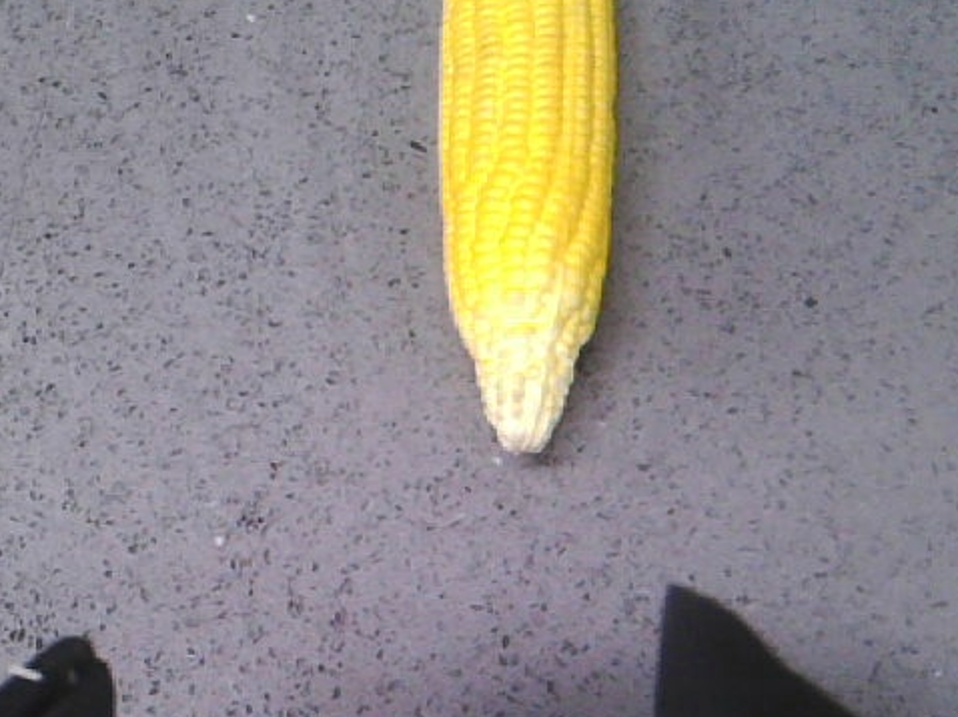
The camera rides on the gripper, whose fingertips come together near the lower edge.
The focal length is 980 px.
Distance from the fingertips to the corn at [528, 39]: 0.214 m.
